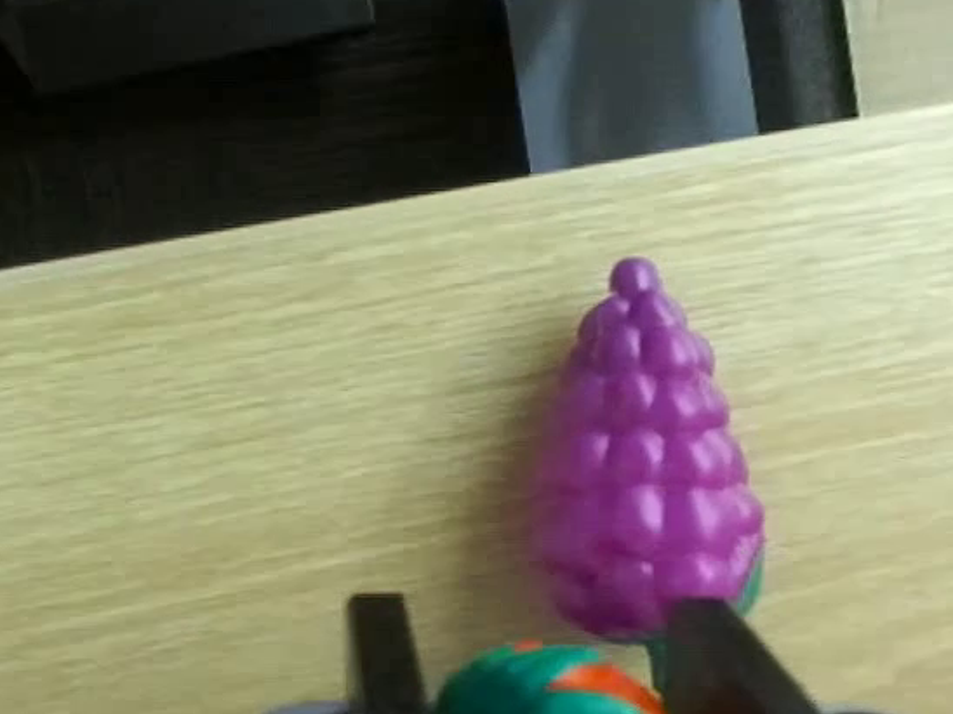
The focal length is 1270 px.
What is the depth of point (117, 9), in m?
1.020
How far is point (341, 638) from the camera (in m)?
0.286
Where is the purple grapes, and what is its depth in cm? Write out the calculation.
Location: (642, 459)
Edges: (535, 482), (728, 418)
Span in pixels = √((728 - 535)² + (482 - 418)²) = 203 px
Real span ≈ 3.9 cm
Distance = focal length × real span / span in pixels = 1270 × 3.9 / 203 = 24.4 cm
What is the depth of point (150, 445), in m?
0.282
